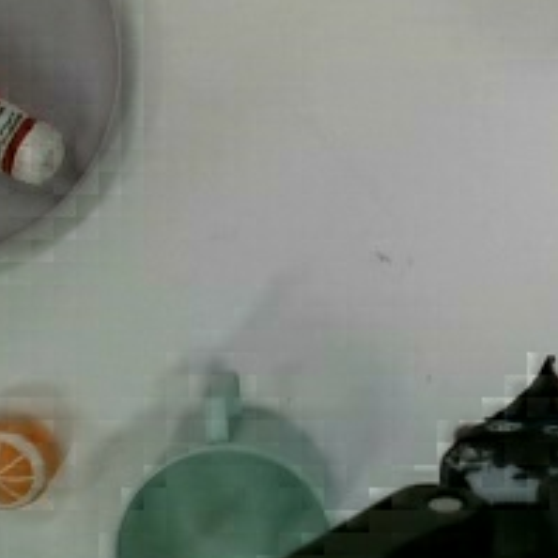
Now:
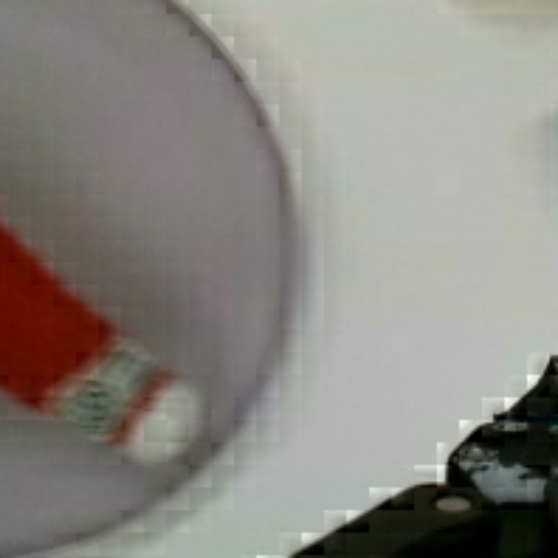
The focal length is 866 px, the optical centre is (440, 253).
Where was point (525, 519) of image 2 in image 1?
on the gripper
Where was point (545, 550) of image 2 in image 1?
on the gripper
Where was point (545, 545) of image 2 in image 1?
on the gripper
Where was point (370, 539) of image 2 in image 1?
on the gripper
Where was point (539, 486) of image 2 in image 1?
on the gripper
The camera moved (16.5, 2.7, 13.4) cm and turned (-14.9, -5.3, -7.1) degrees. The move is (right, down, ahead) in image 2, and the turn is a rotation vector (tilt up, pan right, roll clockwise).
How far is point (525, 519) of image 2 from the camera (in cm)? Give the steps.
Match in image 1: it moves with the camera, so can't triangulate
Depth by eye: about 11.1 cm
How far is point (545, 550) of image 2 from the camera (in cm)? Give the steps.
Match in image 1: it moves with the camera, so can't triangulate
Depth by eye: about 10.2 cm
